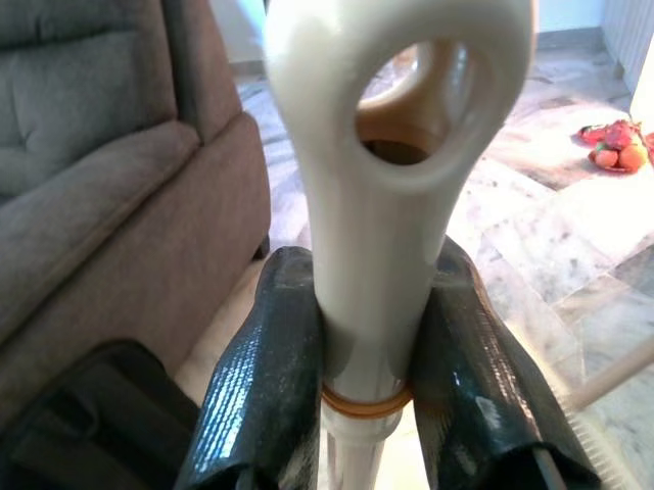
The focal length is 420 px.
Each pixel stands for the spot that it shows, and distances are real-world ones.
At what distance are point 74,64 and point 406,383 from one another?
955 mm

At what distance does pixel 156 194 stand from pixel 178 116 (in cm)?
19.9

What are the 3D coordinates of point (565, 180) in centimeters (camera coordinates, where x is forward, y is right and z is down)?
(137.1, 77.0, -20.9)

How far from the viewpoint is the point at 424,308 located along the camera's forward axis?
7.5cm

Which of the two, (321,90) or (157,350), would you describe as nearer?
(321,90)

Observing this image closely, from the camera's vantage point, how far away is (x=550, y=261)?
1107 millimetres

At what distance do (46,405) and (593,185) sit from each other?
149.8cm

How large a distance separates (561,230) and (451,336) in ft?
4.259

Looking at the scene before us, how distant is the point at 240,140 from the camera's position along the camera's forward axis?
101.6 centimetres

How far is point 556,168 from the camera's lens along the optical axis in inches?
56.18

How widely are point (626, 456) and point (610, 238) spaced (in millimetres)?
617

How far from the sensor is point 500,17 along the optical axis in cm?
5.7

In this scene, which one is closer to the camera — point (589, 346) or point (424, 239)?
point (424, 239)

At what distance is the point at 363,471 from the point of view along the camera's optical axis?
12.3cm

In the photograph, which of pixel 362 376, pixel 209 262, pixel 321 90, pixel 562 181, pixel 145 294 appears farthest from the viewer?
pixel 562 181

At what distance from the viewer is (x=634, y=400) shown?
79.2 cm

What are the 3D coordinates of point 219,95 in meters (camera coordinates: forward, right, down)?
(0.953, -0.256, -0.339)

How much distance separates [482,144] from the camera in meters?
0.064

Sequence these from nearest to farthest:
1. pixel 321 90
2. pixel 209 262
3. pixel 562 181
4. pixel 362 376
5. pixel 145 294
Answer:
pixel 321 90, pixel 362 376, pixel 145 294, pixel 209 262, pixel 562 181

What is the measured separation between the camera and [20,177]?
923 millimetres

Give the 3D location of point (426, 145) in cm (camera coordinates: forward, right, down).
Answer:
(6.4, 1.5, -1.5)

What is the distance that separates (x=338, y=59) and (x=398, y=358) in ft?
0.174
